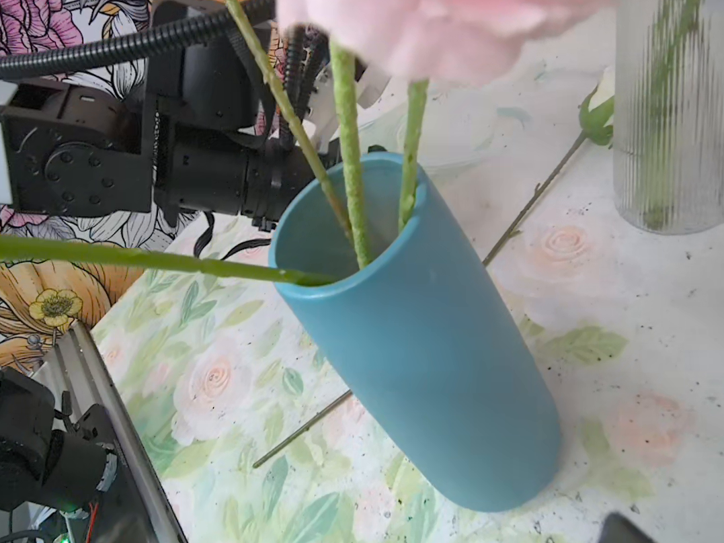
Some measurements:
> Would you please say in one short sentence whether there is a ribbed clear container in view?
Yes, there is a ribbed clear container in view.
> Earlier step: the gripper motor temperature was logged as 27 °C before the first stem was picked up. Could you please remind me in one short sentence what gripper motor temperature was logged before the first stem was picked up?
The gripper motor temperature was logged as 27 °C.
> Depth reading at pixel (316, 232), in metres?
0.203 meters.
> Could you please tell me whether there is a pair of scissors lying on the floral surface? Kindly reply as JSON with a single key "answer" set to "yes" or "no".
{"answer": "no"}
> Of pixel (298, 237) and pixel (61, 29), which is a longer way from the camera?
Pixel (61, 29).
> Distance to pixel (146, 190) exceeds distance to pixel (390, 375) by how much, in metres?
0.101 meters.
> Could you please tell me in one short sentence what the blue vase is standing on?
The blue vase is standing on a surface with a floral pattern.
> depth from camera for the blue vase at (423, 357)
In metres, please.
0.178 meters.
